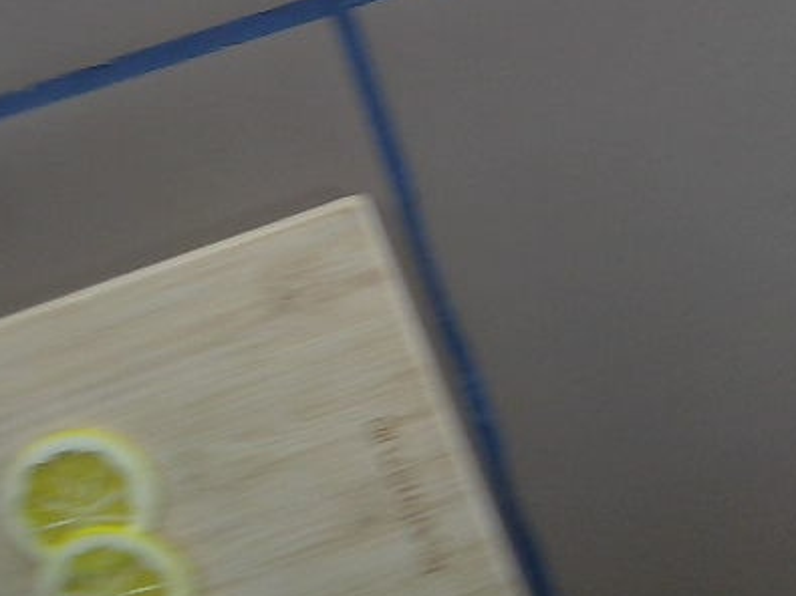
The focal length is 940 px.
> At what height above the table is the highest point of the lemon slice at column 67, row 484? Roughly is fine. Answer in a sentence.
Its top is 2 cm up.
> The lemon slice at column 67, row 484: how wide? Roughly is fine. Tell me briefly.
Approximately 4 cm.
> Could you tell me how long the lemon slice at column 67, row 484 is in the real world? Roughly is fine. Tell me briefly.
close to 6 cm
